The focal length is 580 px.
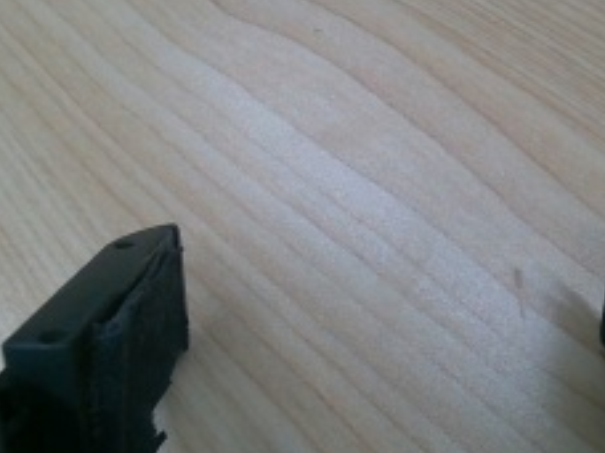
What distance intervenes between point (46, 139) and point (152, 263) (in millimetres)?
67

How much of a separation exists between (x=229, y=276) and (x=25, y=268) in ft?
0.130

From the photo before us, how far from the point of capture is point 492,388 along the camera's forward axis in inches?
3.86

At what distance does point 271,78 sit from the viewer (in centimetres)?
13.4

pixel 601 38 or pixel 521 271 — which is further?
pixel 601 38

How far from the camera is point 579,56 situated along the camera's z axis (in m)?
0.132

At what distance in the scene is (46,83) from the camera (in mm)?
137

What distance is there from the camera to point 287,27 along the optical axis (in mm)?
141

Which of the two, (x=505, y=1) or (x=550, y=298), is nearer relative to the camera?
(x=550, y=298)

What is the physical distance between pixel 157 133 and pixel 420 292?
0.066 metres

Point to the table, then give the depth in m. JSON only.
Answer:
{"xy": [338, 96], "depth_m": 0.131}

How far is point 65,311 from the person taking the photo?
0.217 feet

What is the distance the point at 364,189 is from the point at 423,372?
39mm

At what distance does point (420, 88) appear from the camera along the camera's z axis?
0.130m

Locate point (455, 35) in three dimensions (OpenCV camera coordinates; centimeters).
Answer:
(3.7, -4.7, 13.7)

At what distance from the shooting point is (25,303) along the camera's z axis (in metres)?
0.111

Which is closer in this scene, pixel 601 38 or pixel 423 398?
pixel 423 398

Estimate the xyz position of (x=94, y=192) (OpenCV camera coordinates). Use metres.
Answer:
(-0.043, -0.007, 0.122)
